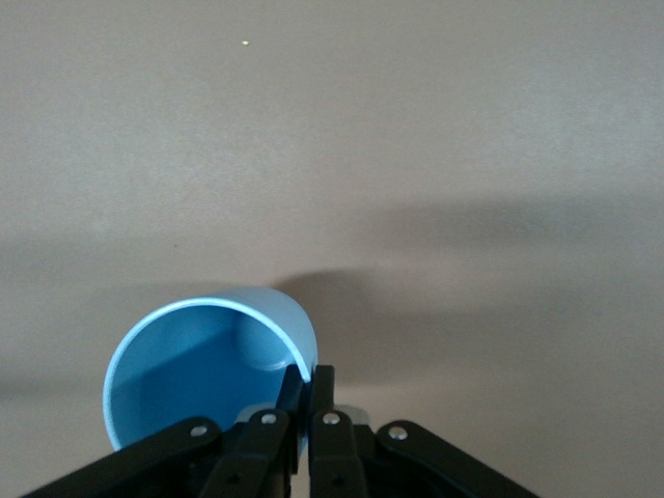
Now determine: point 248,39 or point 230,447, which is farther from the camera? The farther one is point 248,39.
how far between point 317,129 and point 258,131 The distance is about 36 mm.
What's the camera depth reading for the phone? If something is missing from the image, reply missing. missing
